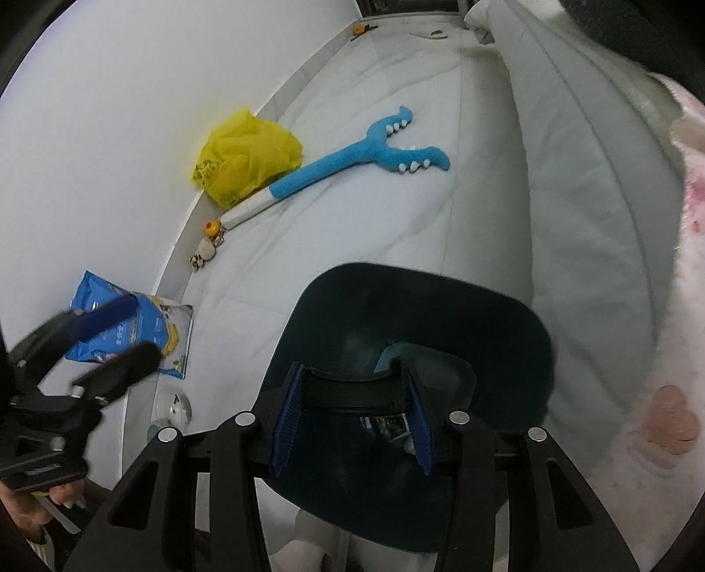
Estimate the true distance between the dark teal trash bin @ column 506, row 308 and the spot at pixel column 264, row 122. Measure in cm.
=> 86.0 cm
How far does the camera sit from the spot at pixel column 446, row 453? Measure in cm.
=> 6.4 cm
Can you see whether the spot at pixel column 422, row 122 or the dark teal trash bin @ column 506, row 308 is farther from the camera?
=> the spot at pixel column 422, row 122
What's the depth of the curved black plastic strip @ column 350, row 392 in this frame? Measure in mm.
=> 114 mm
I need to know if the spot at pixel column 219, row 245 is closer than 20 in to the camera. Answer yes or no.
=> no
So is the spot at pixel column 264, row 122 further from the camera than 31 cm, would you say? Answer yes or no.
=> yes
